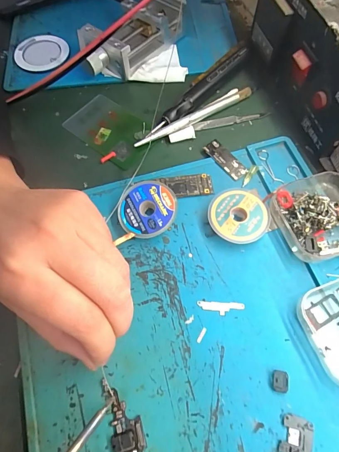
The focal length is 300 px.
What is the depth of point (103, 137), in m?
0.28
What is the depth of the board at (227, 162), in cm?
26.3
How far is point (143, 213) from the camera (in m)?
0.23
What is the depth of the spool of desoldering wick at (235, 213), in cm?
23.3
